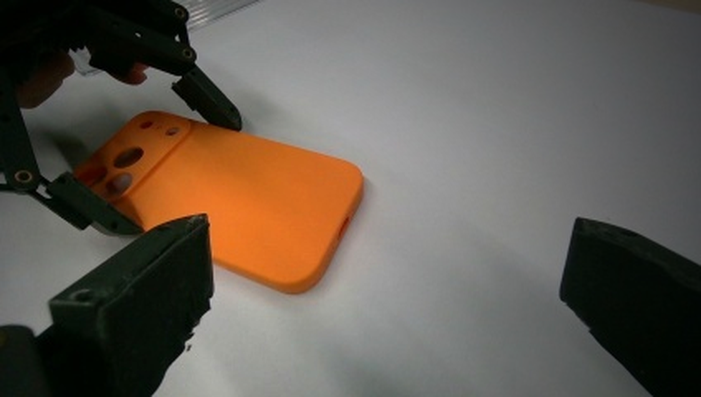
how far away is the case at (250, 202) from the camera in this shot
7.0 inches from the camera.

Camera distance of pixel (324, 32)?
Around 12.2 inches.

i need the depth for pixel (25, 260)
Estimated at 7.2 inches.

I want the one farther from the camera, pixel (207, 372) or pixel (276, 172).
Pixel (276, 172) is further.

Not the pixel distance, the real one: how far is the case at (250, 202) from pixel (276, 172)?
My estimate is 0.9 inches.

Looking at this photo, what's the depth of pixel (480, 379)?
Pixel (480, 379) sits about 5.2 inches away.

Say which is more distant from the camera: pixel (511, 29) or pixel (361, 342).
Pixel (511, 29), it's more distant.

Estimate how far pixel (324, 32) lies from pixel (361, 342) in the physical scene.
Approximately 10.3 inches.

